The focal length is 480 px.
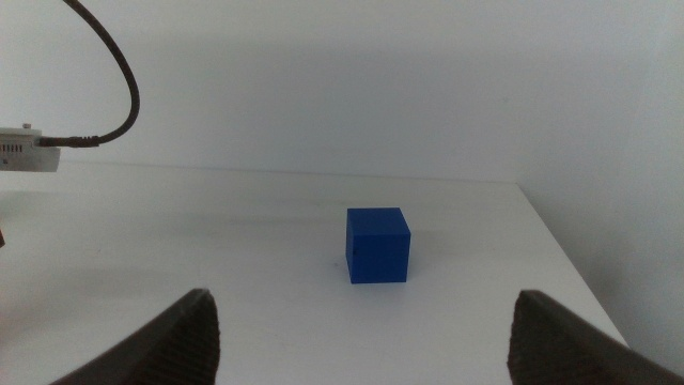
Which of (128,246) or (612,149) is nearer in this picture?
(128,246)

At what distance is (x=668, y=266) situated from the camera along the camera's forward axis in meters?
0.534

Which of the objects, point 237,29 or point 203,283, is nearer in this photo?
point 203,283

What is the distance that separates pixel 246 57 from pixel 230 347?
0.386 metres

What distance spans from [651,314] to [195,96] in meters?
0.615

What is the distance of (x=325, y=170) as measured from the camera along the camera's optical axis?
0.669 metres

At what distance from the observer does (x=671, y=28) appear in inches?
21.65

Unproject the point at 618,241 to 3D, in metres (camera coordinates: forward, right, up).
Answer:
(0.634, 0.371, -0.060)

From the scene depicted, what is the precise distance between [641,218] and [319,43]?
1.467 feet

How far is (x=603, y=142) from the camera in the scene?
62.6 centimetres

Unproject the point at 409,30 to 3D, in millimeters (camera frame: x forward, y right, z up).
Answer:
(585, 91, 198)

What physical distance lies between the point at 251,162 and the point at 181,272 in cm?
25.7

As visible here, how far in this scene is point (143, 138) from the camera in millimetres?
666

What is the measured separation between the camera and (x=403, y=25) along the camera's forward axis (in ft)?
1.911

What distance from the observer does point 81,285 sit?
0.419 metres

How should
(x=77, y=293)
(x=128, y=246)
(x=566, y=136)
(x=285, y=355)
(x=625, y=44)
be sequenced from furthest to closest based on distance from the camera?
(x=566, y=136) > (x=625, y=44) > (x=128, y=246) > (x=77, y=293) > (x=285, y=355)

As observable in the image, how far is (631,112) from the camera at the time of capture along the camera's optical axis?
608 millimetres
